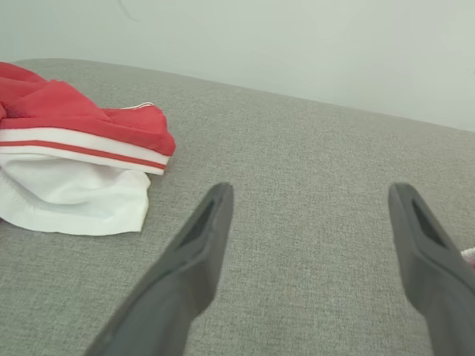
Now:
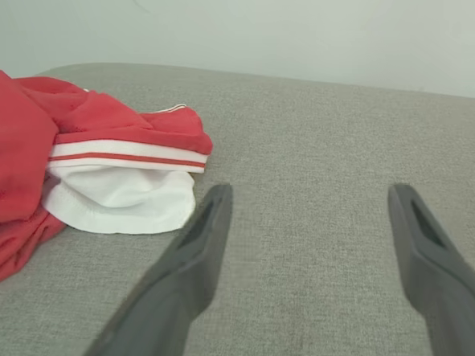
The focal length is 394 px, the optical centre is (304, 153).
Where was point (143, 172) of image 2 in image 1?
[94, 168]
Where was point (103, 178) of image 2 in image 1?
[48, 171]
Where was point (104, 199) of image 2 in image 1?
[47, 194]
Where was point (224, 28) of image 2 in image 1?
[207, 39]
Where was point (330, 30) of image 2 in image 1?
[314, 51]
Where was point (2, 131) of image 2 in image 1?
out of view
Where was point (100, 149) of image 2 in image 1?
[49, 137]
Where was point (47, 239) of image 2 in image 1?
out of view
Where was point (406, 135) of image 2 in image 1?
[382, 156]
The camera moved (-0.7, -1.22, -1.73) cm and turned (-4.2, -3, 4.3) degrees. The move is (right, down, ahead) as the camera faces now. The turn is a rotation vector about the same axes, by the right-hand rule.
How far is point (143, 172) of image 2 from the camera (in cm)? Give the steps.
Match in image 1: (94, 168)
Lens distortion: small
Corrected for the turn = (94, 168) rotated by (4.2, 3, -4.3) degrees = (121, 154)
Shift in x = 121 - 143 = -22 px
Pixels from centre = 121 - 304 = -183 px
Depth = (focal length × move right - pixels from centre × move ahead) / shift = (394 × (-0.7) - (-183) × (-1.73)) / (-22) = (-275.8 - 316.59) / (-22) = -592.39 / (-22) = 26.9 cm
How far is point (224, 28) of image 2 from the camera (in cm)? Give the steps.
Match in image 1: (207, 39)
Lens distortion: small
Corrected for the turn = (207, 39) rotated by (4.2, 3, -4.3) degrees = (217, 16)
Shift in y = 16 - 28 = -12 px
Pixels from centre = 16 - 153 = -137 px
Depth = (focal length × move down - pixels from centre × move ahead) / shift = (394 × (-1.22) - (-137) × (-1.73)) / (-12) = (-480.68 - 237.01) / (-12) = -717.69 / (-12) = 59.8 cm
